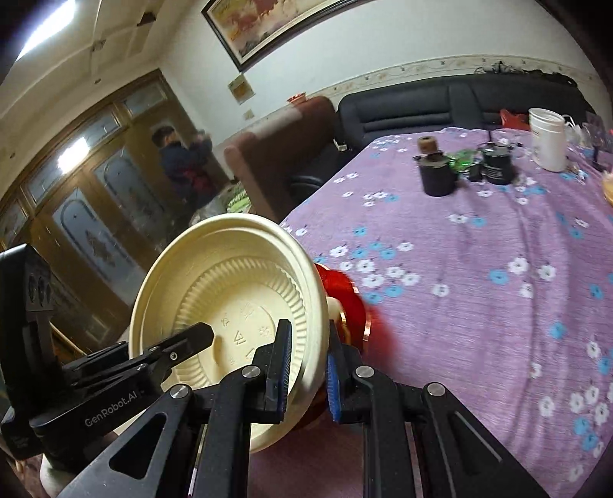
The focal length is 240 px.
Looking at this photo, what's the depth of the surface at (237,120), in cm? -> It's 237.2 cm away.
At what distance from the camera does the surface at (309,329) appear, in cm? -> It's 10.3 cm away.
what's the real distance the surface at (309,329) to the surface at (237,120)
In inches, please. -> They're about 117.3 in apart.
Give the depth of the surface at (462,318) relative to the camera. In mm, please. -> That's 186 mm.
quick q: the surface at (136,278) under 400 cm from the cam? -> Yes
